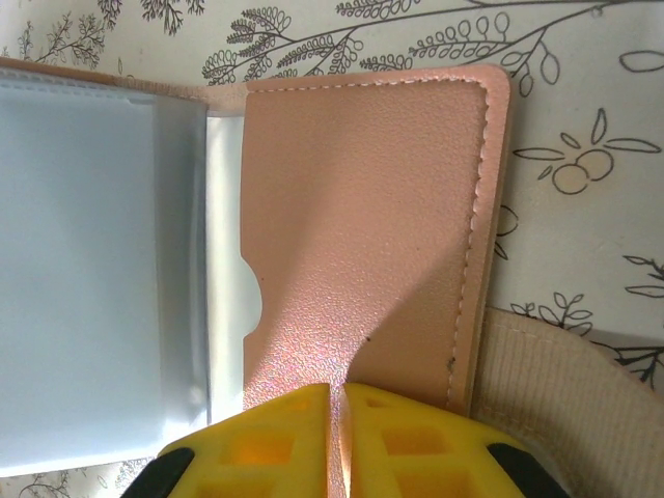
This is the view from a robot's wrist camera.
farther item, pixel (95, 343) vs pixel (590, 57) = pixel (95, 343)
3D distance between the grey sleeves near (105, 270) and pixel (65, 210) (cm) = 1.6
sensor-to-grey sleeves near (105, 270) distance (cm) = 9.4
